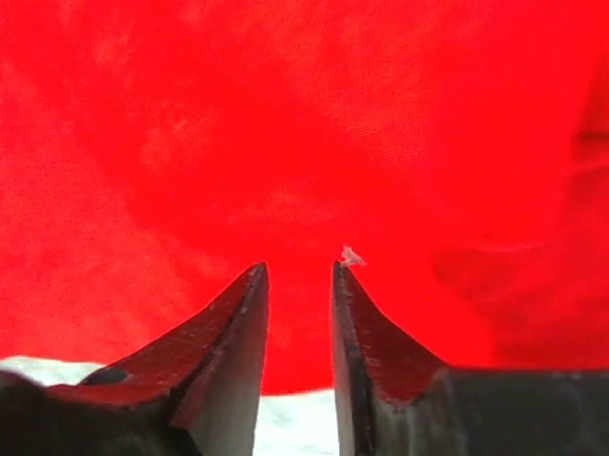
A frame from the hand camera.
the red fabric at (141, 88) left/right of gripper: Left.
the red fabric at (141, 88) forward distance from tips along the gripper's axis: 0.079 m.
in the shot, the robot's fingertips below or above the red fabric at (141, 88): Below.
